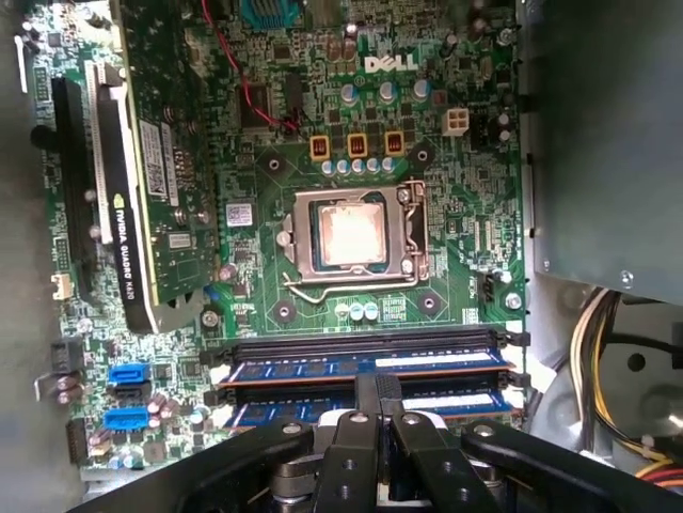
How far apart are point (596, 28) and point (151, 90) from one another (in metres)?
0.169

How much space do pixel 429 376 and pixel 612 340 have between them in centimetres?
10.8

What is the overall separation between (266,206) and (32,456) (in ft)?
0.538

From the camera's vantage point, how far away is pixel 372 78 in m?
0.210

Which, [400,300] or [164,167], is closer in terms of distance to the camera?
[164,167]

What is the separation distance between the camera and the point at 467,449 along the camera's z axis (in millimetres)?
106

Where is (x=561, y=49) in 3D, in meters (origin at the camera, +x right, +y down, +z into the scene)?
(0.097, -0.093, 0.184)

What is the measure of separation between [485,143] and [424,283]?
76 millimetres

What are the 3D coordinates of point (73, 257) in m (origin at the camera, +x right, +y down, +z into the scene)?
(-0.136, -0.002, 0.211)

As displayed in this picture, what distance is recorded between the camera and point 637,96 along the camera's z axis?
5.47 inches

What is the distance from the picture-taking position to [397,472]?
11.0 cm

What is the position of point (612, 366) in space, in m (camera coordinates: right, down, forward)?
(0.148, 0.057, 0.229)

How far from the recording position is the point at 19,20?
208mm

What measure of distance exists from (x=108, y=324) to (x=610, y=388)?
0.901 feet

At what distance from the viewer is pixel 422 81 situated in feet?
0.664

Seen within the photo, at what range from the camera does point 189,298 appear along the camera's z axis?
0.599 feet

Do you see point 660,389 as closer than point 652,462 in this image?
No

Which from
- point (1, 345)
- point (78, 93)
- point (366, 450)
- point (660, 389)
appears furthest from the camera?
point (660, 389)

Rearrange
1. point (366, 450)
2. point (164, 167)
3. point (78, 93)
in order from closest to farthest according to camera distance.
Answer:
point (366, 450) < point (164, 167) < point (78, 93)

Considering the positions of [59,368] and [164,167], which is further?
[59,368]

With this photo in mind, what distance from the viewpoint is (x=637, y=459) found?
8.38 inches

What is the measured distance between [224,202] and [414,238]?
9.9cm

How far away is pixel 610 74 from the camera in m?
0.152
